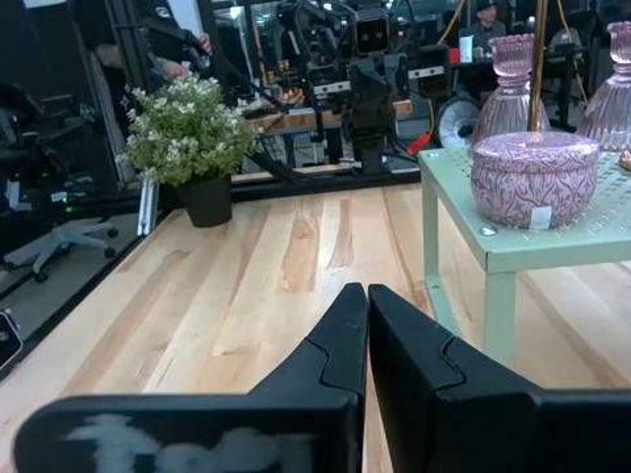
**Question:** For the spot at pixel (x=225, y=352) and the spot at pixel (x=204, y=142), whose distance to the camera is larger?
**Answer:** the spot at pixel (x=204, y=142)

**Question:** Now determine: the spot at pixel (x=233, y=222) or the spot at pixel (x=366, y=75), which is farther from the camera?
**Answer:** the spot at pixel (x=233, y=222)

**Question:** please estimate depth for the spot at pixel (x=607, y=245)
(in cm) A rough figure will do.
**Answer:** 20 cm

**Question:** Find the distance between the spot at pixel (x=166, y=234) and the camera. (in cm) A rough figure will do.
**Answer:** 66 cm

